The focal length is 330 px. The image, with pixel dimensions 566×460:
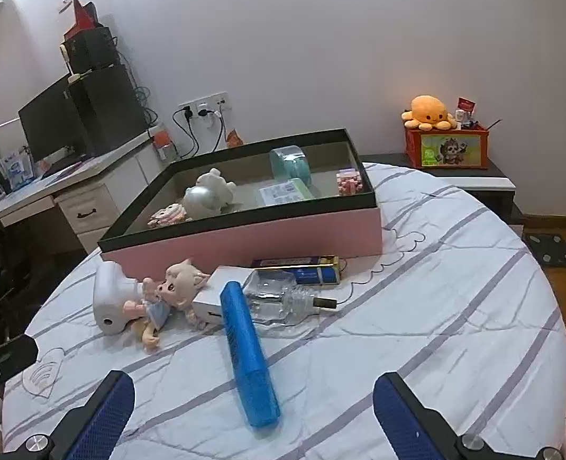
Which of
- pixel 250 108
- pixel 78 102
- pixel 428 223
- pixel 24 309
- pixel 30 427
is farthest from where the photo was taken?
pixel 24 309

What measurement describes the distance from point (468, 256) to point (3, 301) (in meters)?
2.159

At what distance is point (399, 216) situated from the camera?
331mm

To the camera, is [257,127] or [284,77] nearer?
[284,77]

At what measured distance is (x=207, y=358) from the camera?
22.2cm

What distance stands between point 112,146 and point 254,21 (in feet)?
2.643

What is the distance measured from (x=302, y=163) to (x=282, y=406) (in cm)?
29.6

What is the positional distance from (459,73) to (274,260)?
4.495 feet

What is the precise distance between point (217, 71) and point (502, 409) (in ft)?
4.959

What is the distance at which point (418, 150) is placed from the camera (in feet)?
3.834

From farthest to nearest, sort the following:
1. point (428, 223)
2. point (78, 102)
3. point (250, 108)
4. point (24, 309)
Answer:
point (24, 309) > point (250, 108) > point (78, 102) > point (428, 223)

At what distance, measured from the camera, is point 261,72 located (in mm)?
1318

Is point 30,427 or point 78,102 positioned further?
point 78,102

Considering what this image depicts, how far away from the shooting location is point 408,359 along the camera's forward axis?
0.186m

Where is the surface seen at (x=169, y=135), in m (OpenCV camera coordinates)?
(-0.550, -0.489, 1.522)

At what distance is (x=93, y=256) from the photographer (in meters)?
0.414

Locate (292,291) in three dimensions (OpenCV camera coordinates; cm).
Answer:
(0.8, 4.7, 24.4)

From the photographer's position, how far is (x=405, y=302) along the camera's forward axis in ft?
0.752

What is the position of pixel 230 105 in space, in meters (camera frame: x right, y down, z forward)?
(-0.224, -0.580, 1.417)

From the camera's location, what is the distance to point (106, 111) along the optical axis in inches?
46.94

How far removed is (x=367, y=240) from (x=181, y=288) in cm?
16.4

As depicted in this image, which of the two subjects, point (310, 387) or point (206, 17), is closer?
point (310, 387)

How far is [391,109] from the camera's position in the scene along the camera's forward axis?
1.305m
